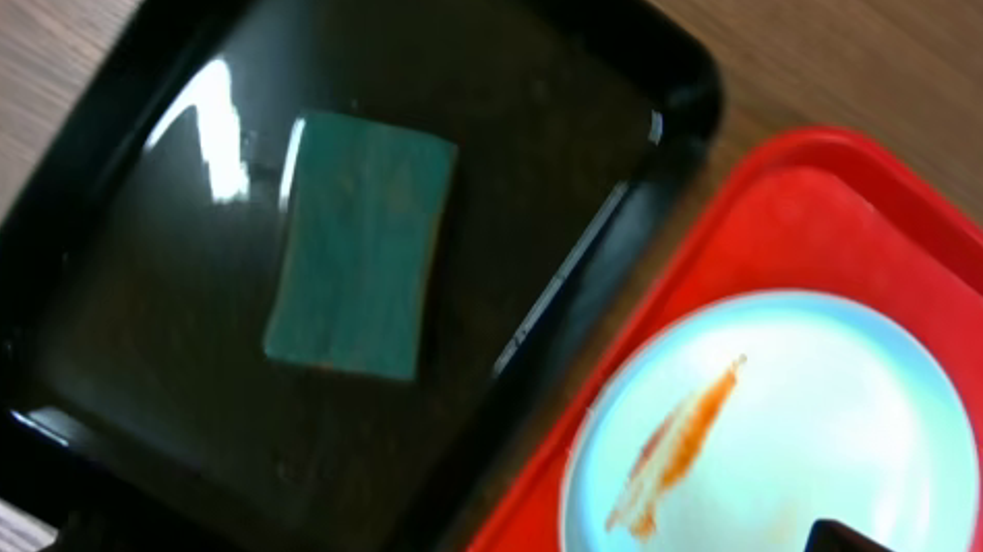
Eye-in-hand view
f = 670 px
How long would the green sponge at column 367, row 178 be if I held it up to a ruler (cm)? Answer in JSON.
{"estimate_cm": 8.9}
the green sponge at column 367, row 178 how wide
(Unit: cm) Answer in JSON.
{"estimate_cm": 5.1}
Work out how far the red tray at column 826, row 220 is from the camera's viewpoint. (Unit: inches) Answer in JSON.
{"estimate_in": 11.3}
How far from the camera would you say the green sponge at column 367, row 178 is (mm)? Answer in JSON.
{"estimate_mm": 238}
